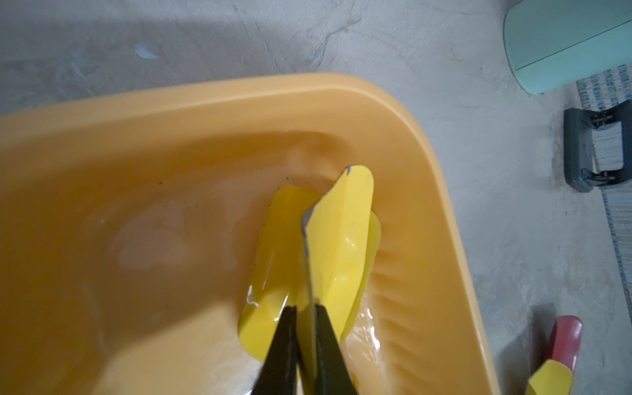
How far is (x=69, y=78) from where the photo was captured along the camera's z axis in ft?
0.303

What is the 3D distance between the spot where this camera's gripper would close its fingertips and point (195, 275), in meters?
0.055

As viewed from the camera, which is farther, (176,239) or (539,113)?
(539,113)

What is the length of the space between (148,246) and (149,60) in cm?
8.2

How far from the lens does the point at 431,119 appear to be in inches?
7.49

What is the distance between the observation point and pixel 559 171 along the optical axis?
29.0 cm

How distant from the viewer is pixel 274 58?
13.2 cm

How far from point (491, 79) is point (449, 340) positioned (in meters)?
0.259

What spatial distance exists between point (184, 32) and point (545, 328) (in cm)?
41.9

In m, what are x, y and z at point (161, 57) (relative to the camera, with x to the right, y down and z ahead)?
(-0.070, -0.061, 0.107)

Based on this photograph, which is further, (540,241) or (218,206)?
(540,241)

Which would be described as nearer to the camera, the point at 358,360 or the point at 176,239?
the point at 176,239

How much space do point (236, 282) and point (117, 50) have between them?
11.5cm

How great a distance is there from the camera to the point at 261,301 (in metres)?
0.102

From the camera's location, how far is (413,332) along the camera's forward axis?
0.421 feet

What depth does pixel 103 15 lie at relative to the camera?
9.9cm

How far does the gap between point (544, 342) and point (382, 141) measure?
0.324 metres

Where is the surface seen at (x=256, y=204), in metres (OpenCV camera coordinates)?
(-0.026, 0.006, 0.119)

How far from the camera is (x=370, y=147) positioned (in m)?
0.105

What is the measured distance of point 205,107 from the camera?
0.209 ft

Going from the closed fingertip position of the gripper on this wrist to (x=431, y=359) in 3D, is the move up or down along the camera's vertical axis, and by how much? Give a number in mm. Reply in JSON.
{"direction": "down", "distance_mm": 37}

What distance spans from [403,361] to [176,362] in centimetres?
13.2

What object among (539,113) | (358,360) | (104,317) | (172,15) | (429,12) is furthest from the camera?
(539,113)

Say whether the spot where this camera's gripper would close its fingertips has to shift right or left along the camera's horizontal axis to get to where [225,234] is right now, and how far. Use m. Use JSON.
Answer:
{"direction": "left", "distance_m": 0.040}

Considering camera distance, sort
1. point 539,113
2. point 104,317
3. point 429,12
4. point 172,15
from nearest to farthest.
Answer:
1. point 104,317
2. point 172,15
3. point 429,12
4. point 539,113

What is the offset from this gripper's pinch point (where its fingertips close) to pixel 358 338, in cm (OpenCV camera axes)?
(3.3, 3.5, 4.3)

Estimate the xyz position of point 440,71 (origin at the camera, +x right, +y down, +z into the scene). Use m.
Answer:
(0.123, -0.102, 0.201)
